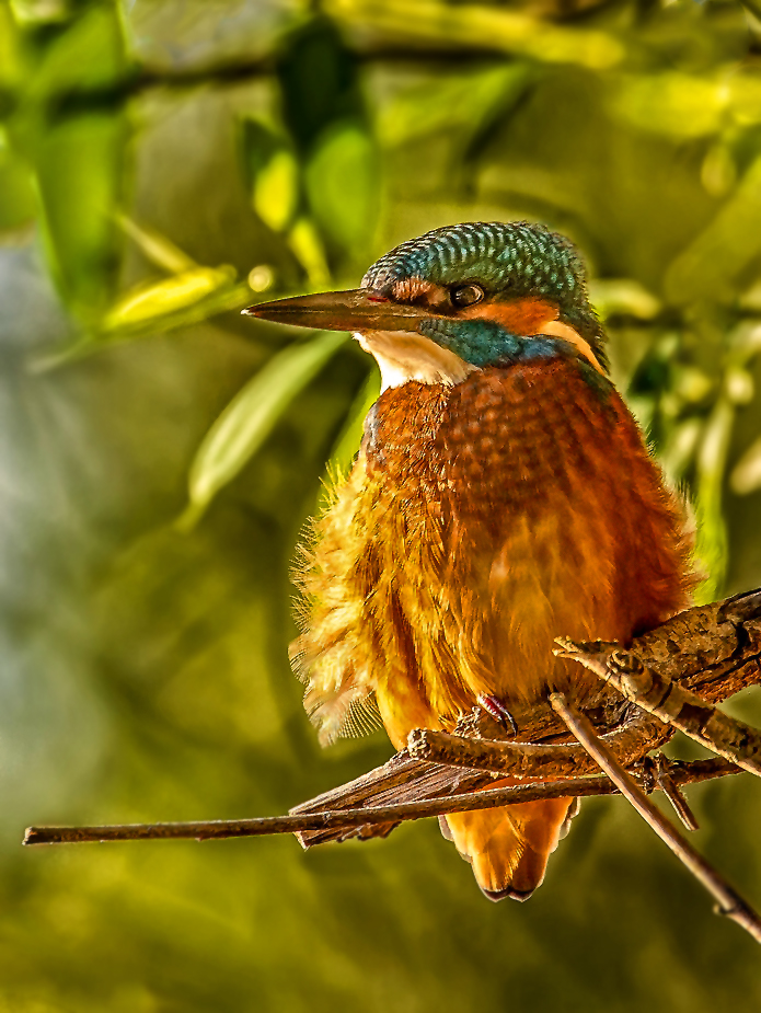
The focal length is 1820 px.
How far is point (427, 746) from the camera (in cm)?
38.4
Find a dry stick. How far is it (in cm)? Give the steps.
Position in the image: (369, 815)
Edges: (24, 842), (736, 771)
Span in pixels = sqrt((736 - 24)**2 + (842 - 771)**2) = 716 px
Actual span ~ 14.5 cm
Distance = focal length * actual span / span in pixels = 1820 * 14.5 / 716 = 36.9 cm
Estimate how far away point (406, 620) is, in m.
0.513
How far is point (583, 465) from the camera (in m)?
0.496
